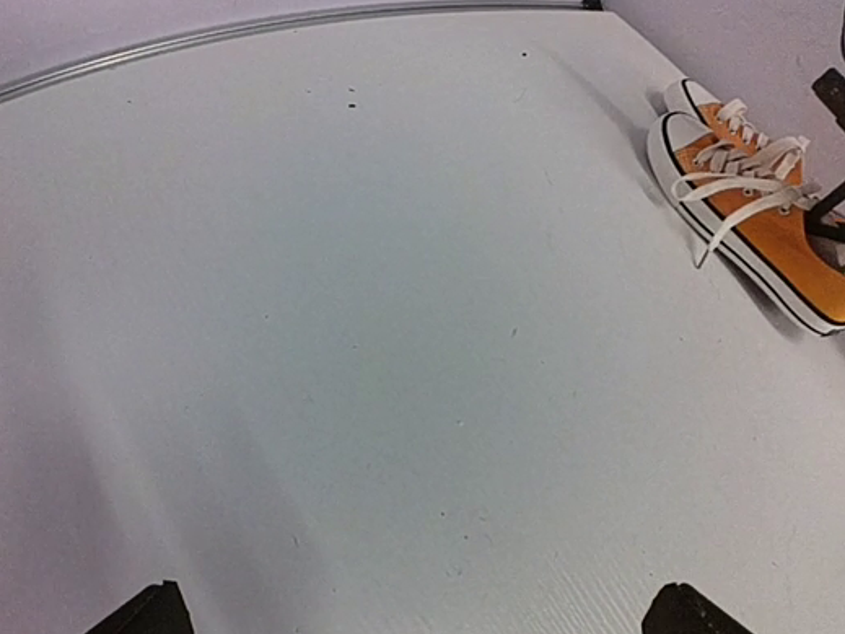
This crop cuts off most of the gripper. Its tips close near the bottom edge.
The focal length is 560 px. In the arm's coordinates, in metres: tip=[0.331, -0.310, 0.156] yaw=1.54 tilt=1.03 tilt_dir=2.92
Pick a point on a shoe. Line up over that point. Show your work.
Shoe: at (728, 194)
Where the gripper would land: (321, 632)
Gap right in the picture ≈ 0.293 m
Gap up in the picture ≈ 0.307 m
Picture right, in the arm's axes = (cos(yaw), sin(yaw)) = (cos(1.54), sin(1.54)) = (0.031, 1.000)
Picture up, in the arm's axes = (-sin(yaw), cos(yaw)) = (-1.000, 0.031)
Move = gap right · picture right + gap up · picture up = 0.293 · (0.031, 1.000) + 0.307 · (-1.000, 0.031) = (-0.298, 0.303) m
Target = tip + move = (0.331, -0.310) + (-0.298, 0.303) = (0.033, -0.007) m
Length of the move = √((-0.298)² + 0.303²) = 0.425 m
Already lined up (within 0.02 m)? 0.425 ≥ 0.02, so no
